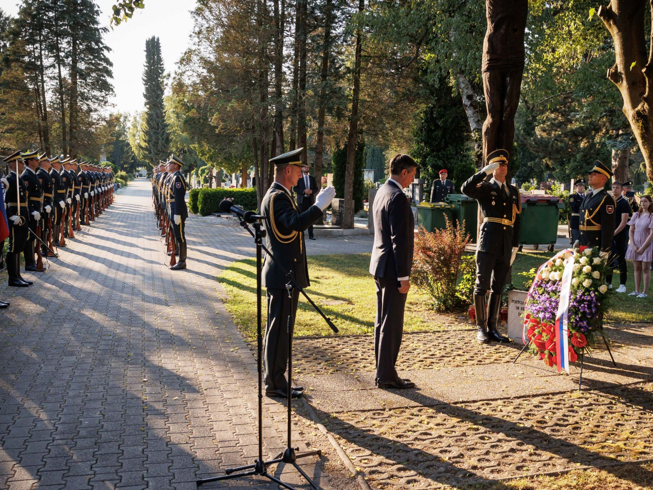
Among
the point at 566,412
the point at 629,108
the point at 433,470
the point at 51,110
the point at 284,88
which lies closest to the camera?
the point at 433,470

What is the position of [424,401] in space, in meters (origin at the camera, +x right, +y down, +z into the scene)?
(0.97, 1.55, 6.41)

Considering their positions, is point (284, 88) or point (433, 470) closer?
point (433, 470)

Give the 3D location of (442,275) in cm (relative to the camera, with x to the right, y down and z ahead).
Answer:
(195, 52, 1103)

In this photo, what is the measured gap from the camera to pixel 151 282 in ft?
46.9

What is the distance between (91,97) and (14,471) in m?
54.1

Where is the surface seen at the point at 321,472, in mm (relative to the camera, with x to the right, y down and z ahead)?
(-35, 1676, 4824)

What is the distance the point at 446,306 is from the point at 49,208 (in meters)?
10.9

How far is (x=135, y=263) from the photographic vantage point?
689 inches

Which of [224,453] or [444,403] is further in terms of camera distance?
[444,403]

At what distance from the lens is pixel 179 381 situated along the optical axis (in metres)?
7.27

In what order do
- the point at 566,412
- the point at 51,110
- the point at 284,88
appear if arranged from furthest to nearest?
1. the point at 51,110
2. the point at 284,88
3. the point at 566,412

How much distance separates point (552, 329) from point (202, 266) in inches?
456

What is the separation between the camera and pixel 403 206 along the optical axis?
21.7 ft

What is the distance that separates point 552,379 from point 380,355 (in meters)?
2.02

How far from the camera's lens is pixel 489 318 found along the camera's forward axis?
29.3 ft

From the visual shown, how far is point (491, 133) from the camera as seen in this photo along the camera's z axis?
964 centimetres

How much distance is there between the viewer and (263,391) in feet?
22.4

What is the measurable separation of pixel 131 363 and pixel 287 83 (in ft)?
70.3

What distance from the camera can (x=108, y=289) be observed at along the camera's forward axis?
13.3m

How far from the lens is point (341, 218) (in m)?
28.4

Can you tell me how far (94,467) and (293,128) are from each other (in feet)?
79.0

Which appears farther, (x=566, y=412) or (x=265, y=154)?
(x=265, y=154)
